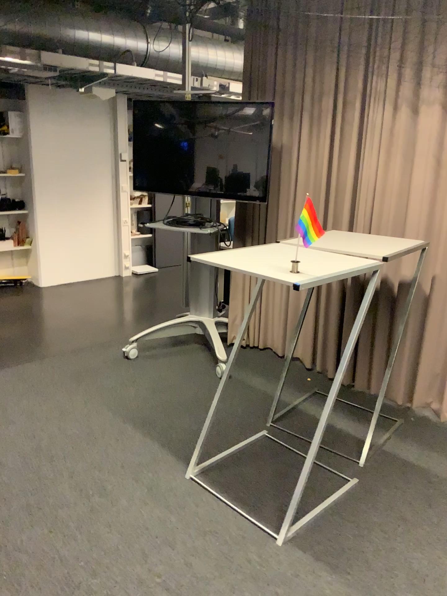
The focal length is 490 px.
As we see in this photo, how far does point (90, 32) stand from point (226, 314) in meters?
2.57

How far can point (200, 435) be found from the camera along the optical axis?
8.20ft

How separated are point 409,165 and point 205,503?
2150 millimetres

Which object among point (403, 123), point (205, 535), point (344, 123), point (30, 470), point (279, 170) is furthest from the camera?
point (279, 170)

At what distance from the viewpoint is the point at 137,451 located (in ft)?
8.50

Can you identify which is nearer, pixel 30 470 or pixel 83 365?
pixel 30 470

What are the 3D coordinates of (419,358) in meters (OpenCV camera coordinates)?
(1.22, 0.42, 3.06)

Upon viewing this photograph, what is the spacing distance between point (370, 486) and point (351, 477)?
0.10 m

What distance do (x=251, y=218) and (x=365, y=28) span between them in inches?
57.3

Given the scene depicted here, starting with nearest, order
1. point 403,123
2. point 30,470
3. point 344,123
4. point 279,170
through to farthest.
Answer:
point 30,470 < point 403,123 < point 344,123 < point 279,170

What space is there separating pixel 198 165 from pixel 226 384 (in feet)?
5.13

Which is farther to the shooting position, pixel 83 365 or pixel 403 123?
pixel 83 365

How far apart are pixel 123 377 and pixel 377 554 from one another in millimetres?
2025

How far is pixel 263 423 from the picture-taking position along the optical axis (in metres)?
2.88

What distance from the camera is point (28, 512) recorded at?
6.97 feet

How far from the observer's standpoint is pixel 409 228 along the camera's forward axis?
116 inches

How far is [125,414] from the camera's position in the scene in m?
2.96

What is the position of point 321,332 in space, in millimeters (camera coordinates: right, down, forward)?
(673, 283, 3373)

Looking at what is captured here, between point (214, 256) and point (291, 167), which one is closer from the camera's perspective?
point (214, 256)

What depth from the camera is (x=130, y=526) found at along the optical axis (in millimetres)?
2078

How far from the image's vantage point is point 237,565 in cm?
191

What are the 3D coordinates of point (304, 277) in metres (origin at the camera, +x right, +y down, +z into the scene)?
(0.31, -0.05, 1.85)

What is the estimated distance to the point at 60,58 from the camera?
3.83 m
